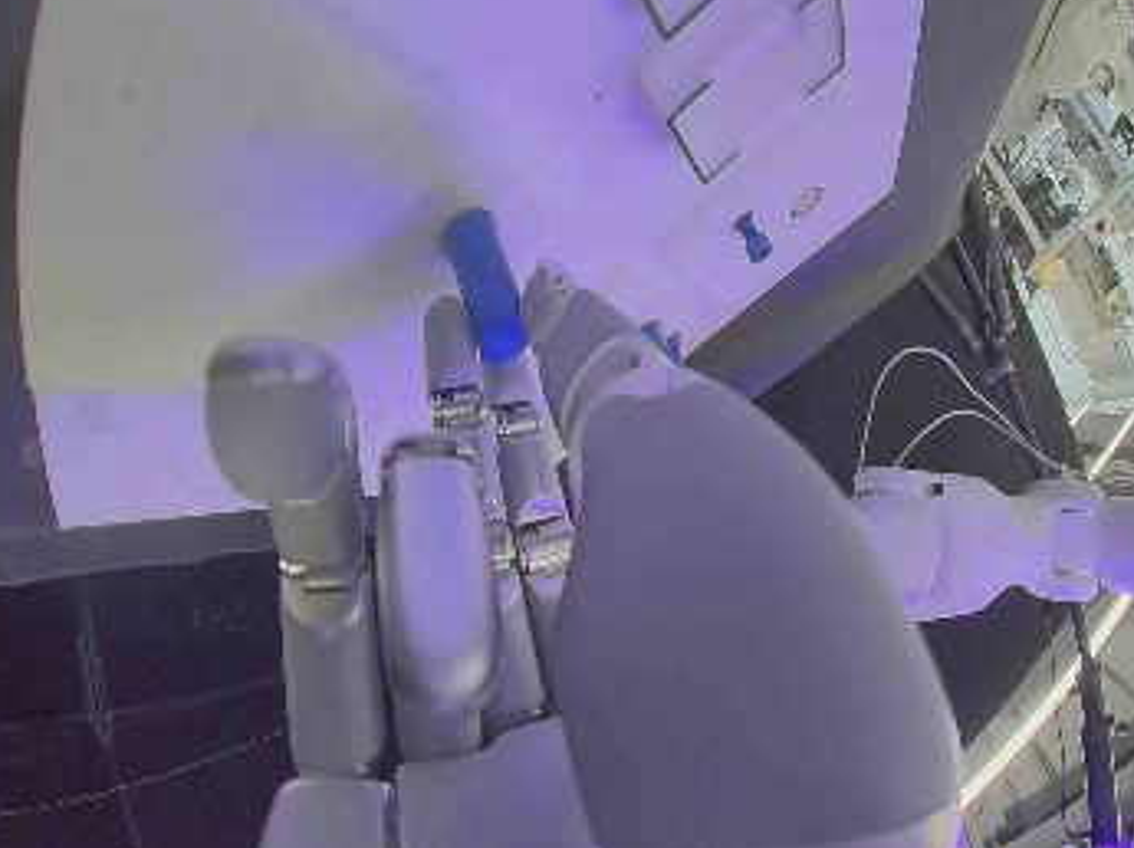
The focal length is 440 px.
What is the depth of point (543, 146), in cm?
13.4
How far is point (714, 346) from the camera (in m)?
0.402
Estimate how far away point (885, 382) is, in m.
0.685
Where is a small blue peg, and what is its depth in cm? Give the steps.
Position in the image: (481, 281)
Endpoints: (462, 211), (509, 358)
Span in pixels = √((509 - 462)² + (358 - 211)²) = 154 px
Physical span ≈ 4.6 cm
Distance from the camera = focal length · physical span / span in pixels = 440 · 4.6 / 154 = 13.1 cm
